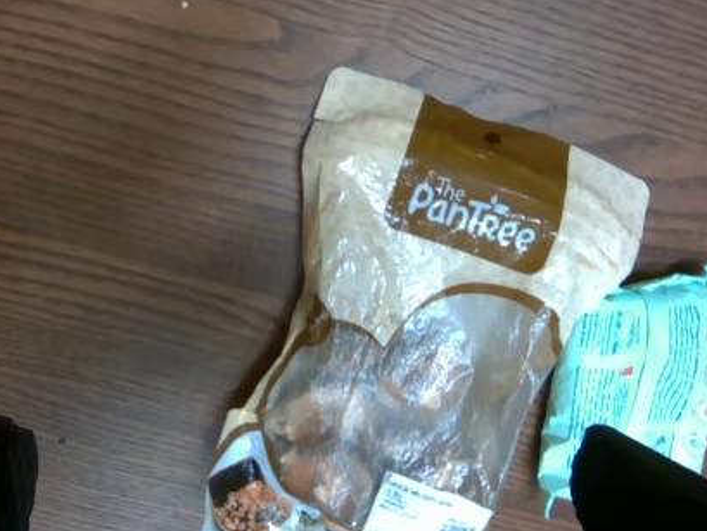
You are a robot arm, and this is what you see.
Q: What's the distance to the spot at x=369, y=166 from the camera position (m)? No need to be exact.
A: 0.24
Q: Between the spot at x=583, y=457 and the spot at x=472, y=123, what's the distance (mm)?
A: 181
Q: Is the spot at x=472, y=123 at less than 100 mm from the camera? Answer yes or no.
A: no
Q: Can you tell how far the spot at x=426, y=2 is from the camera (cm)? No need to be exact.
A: 25
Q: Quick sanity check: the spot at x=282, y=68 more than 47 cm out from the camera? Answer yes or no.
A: no
